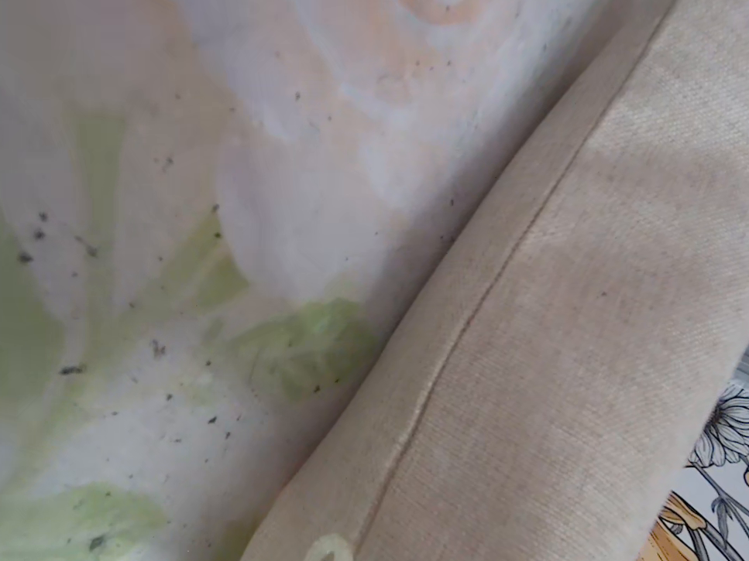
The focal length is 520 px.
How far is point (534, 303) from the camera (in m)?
0.14
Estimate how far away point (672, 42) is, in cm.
13.7
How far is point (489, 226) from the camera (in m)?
0.14
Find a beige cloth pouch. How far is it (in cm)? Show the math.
Position in the image: (511, 439)
Opposite edges: (413, 304), (694, 437)
Size in the image = √((694 - 413)² + (437 - 304)²) = 311 px
True size ≈ 8.2 cm
Depth = focal length × true size / size in the image = 520 × 8.2 / 311 = 13.7 cm
